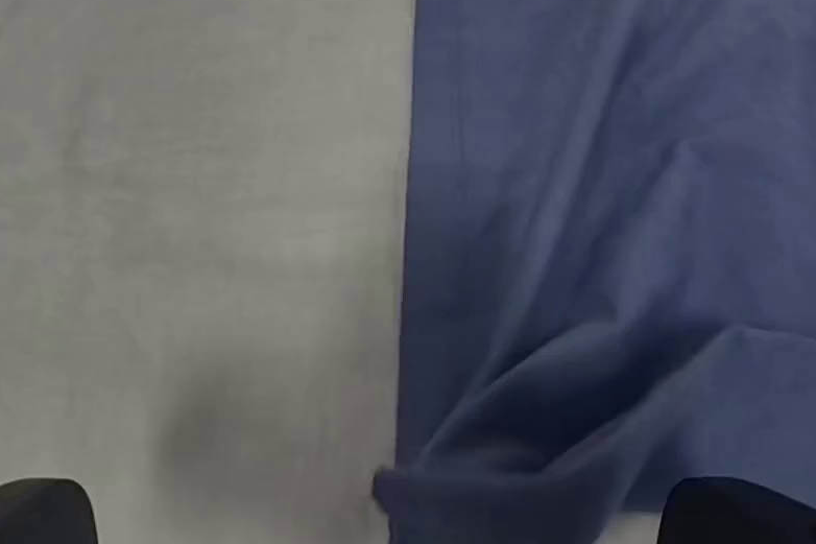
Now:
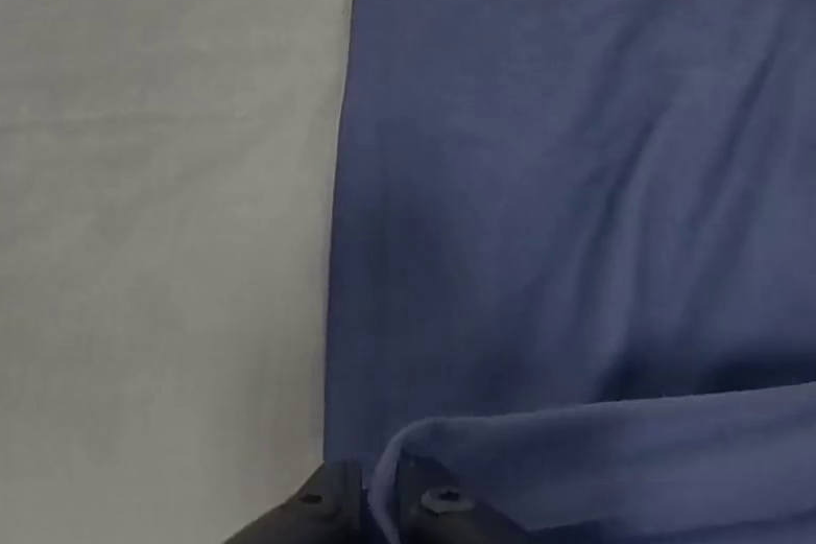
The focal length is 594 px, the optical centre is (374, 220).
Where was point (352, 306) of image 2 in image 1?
[434, 10]
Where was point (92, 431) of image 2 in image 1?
[225, 90]
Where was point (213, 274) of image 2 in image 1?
[328, 0]
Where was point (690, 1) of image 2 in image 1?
out of view
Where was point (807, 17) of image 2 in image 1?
out of view
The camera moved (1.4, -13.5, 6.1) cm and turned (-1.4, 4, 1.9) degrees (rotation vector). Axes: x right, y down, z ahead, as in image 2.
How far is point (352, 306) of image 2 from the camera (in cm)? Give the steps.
Same point in image 1: (434, 10)
Lens distortion: too large to triangulate
Depth ≈ 20.4 cm
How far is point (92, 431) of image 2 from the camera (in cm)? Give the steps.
Same point in image 1: (225, 90)
Lens distortion: too large to triangulate
Depth ≈ 18.5 cm
